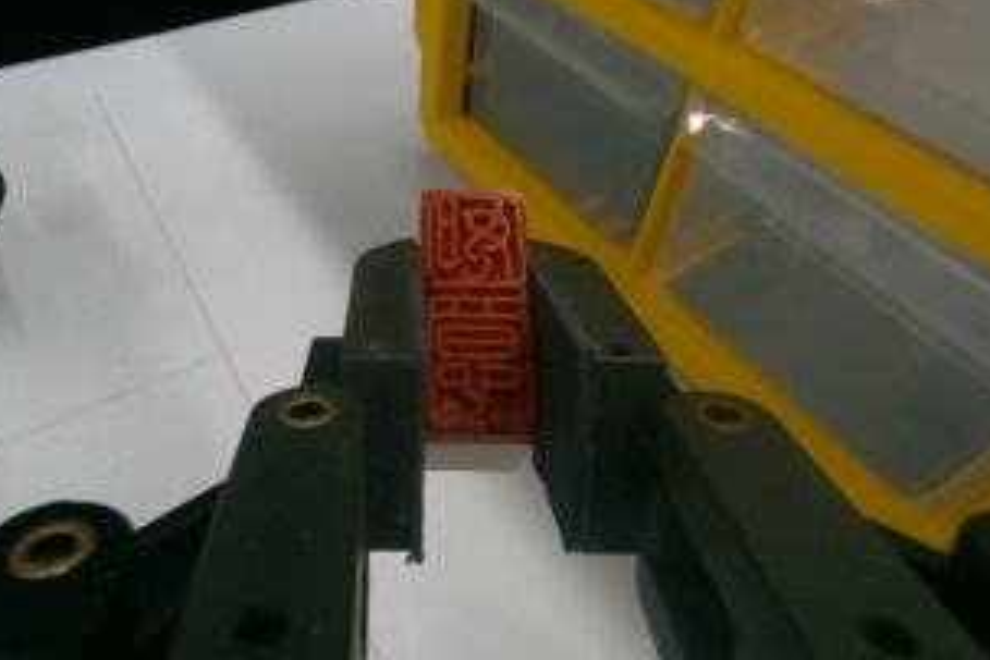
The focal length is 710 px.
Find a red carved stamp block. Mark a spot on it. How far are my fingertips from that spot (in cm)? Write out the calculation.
Where the fingertips would meet: at (462, 321), depth ≈ 11.2 cm
Red carved stamp block: at (475, 315), depth ≈ 9.6 cm
Forward = object depth − fingertip depth = 9.6 − 11.2 = -1.6 cm
Right of the fingertips ≈ 0.0 cm
Down from the fingertips ≈ -0.2 cm
Straight-line distance = √(forward² + right² + down²) = √((-1.6)² + 0.0² + (-0.2)²) = 1.6 cm
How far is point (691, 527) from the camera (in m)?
0.063
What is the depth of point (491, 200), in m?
0.105
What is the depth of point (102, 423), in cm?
24.6
